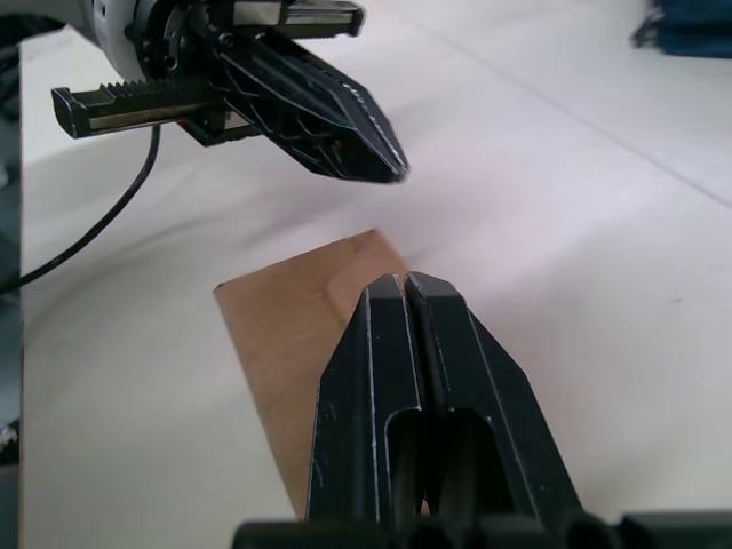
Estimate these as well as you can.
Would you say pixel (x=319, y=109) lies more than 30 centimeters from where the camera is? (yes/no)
no
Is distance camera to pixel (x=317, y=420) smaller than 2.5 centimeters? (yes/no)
no
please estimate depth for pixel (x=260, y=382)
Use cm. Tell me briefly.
The range from the camera to pixel (x=260, y=382) is 12.3 centimeters.
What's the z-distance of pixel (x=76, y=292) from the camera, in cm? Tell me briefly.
Relative to the camera, pixel (x=76, y=292) sits at a depth of 23.4 centimeters.
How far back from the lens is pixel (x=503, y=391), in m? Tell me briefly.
The range from the camera to pixel (x=503, y=391) is 0.064 meters.
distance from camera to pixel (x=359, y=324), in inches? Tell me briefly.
Seen from the camera, pixel (x=359, y=324) lies at a depth of 2.9 inches.
